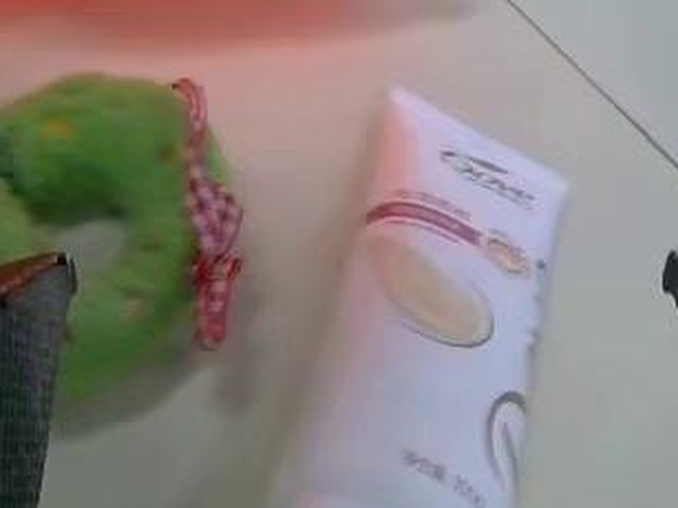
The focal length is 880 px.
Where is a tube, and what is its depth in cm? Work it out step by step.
Location: (420, 376)
Endpoints: (315, 372), (524, 419)
Size in pixels = √((524 - 315)² + (419 - 372)²) = 214 px
True size ≈ 4.3 cm
Depth = focal length × true size / size in pixels = 880 × 4.3 / 214 = 17.7 cm
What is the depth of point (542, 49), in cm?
33.0
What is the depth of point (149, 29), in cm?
23.9
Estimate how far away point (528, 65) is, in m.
0.318
